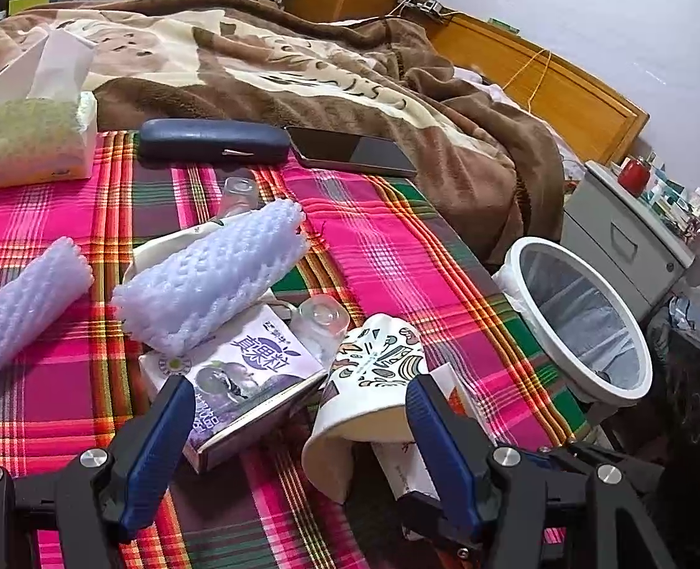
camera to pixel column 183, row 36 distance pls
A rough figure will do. It's 83cm away.
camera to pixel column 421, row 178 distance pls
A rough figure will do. It's 72cm away.
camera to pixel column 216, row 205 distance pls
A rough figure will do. It's 29cm away.
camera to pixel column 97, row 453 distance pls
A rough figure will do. It's 7cm away.
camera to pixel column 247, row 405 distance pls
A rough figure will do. It's 15cm away.
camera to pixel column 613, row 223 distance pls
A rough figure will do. It's 83cm away.
